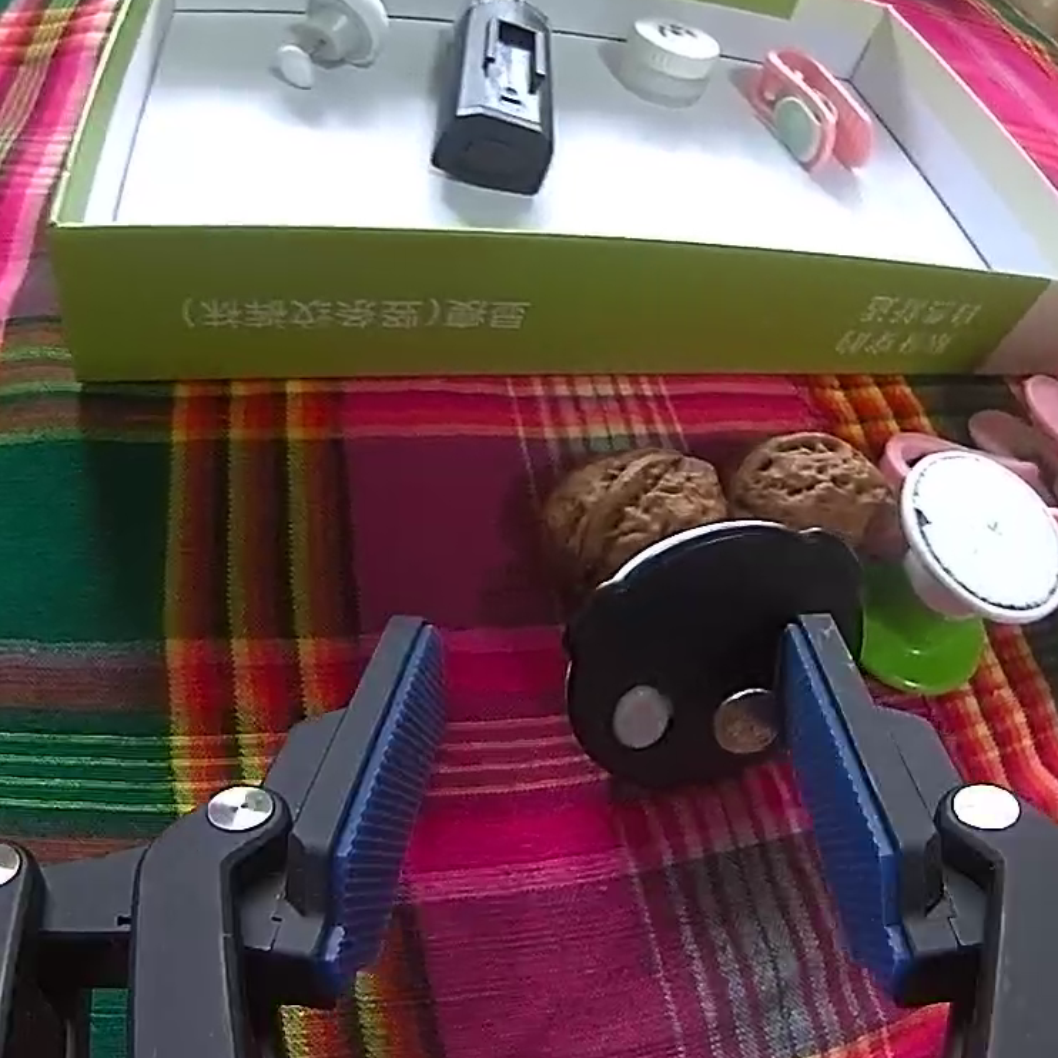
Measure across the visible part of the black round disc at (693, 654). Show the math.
Physical span ~ 4.2 cm
Edges: (602, 767), (795, 529)
Apparent span = sqrt((795 - 602)**2 + (767 - 529)**2) = 306 px
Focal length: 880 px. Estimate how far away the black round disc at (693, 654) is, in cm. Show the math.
Depth = focal length * physical span / apparent span = 880 * 4.2 / 306 = 12.1 cm
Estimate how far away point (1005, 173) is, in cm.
24.0
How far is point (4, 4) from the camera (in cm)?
20.5
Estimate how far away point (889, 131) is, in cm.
28.8
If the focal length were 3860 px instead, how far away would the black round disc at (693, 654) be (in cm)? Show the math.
Depth = focal length * physical span / apparent span = 3860 * 4.2 / 306 = 53.0 cm
